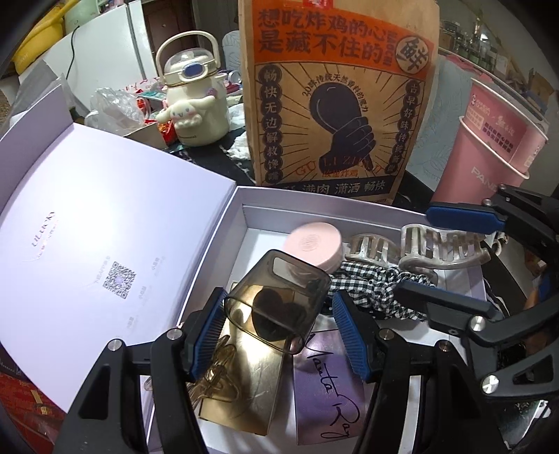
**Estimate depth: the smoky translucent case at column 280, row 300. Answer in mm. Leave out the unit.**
97

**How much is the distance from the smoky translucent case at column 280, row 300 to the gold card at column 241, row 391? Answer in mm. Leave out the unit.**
66

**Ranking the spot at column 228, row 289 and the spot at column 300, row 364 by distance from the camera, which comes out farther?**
spot at column 228, row 289

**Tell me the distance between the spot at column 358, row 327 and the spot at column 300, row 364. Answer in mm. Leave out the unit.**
71

